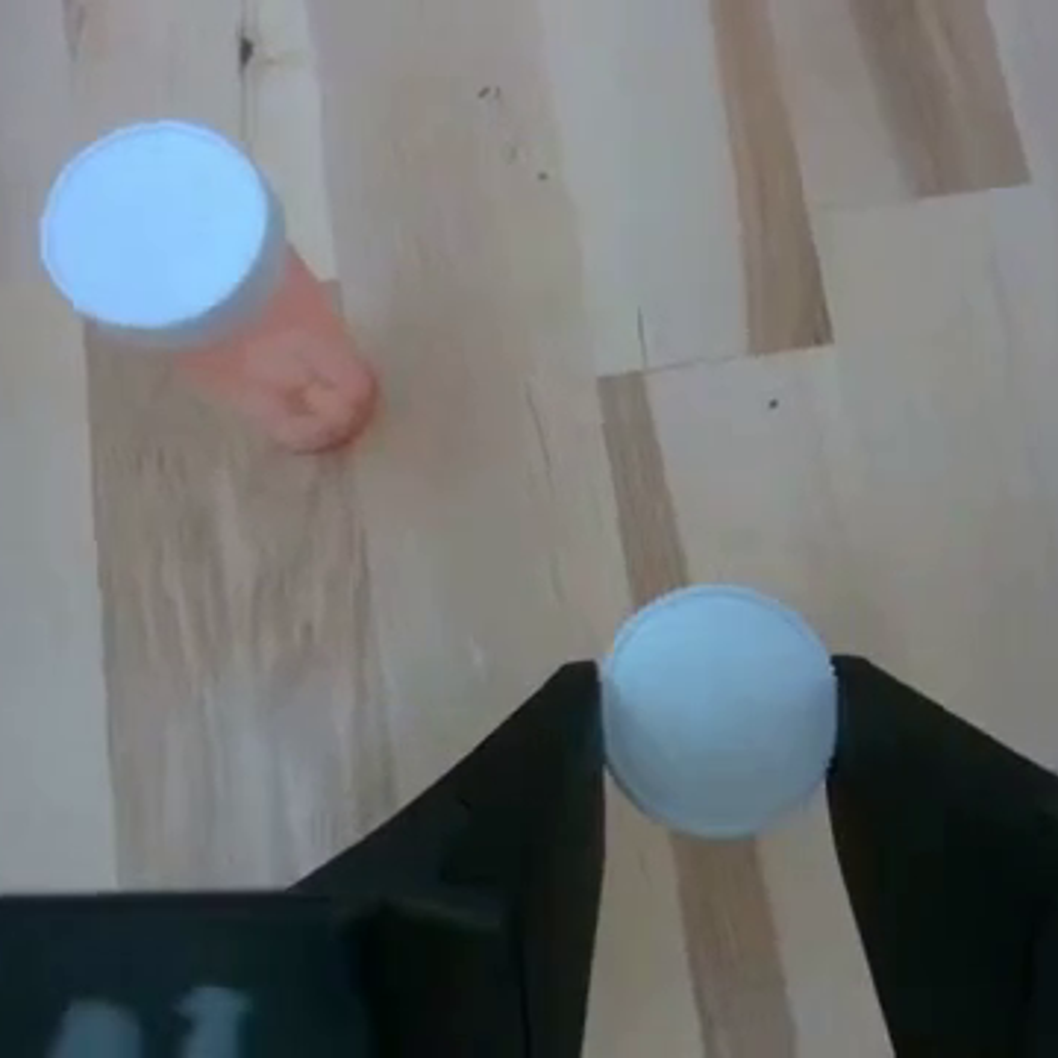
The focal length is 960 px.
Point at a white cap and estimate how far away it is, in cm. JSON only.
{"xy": [715, 671], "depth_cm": 9.9}
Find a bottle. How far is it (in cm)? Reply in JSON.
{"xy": [180, 274], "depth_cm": 10.9}
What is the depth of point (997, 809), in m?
0.068
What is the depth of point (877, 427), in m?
0.173
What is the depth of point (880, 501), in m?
0.170
